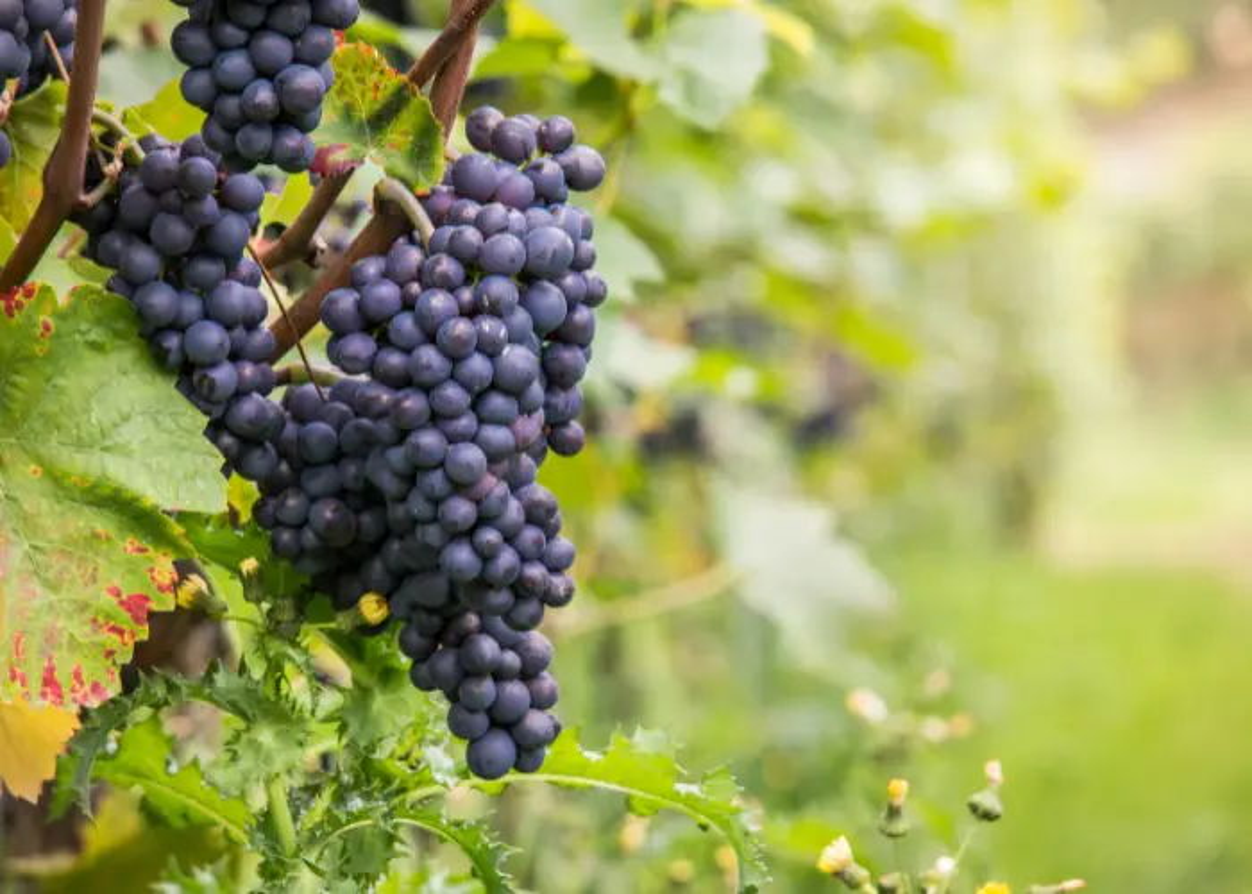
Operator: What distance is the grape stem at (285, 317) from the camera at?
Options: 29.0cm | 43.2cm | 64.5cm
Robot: 64.5cm
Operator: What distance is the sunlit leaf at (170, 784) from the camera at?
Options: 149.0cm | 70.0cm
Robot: 70.0cm
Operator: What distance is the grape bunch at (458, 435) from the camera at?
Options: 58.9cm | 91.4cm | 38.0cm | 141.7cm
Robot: 58.9cm
